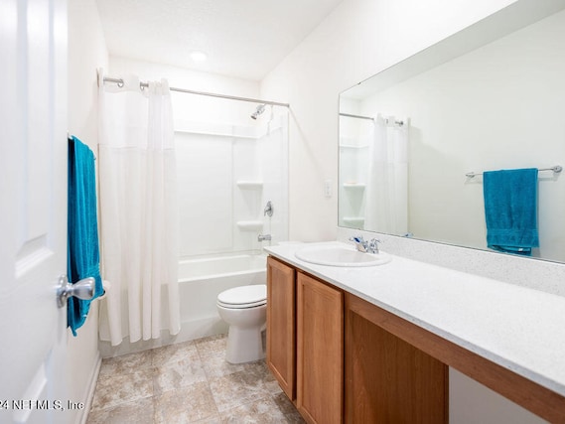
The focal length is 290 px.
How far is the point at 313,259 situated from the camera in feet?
5.12

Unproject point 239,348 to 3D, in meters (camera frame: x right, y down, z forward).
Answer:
(-0.31, 0.98, 2.10)

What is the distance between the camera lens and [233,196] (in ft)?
11.1

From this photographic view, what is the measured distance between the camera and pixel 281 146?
2.86 meters

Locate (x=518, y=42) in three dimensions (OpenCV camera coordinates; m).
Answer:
(0.87, -0.63, 1.06)

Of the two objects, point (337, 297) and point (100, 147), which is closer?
point (337, 297)

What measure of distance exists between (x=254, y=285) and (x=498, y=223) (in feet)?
5.99

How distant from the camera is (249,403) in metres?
1.68

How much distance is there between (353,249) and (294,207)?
3.24 feet

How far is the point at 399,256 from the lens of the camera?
156 centimetres

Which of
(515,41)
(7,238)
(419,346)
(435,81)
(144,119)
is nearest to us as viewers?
(7,238)

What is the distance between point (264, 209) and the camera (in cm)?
329

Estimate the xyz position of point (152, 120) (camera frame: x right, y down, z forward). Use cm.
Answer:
(-98, -69, 223)

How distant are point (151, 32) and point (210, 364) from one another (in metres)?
2.63

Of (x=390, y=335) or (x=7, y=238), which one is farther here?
(x=390, y=335)

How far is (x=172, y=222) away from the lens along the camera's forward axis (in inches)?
88.9

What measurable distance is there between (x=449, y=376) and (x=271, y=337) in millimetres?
938

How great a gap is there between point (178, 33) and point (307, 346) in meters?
2.52

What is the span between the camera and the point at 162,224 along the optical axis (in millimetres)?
2225

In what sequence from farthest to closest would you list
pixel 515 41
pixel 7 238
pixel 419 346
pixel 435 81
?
1. pixel 435 81
2. pixel 515 41
3. pixel 419 346
4. pixel 7 238

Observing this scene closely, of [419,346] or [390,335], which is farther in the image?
[390,335]

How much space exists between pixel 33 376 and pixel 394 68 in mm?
1819

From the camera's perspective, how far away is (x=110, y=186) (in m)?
2.03
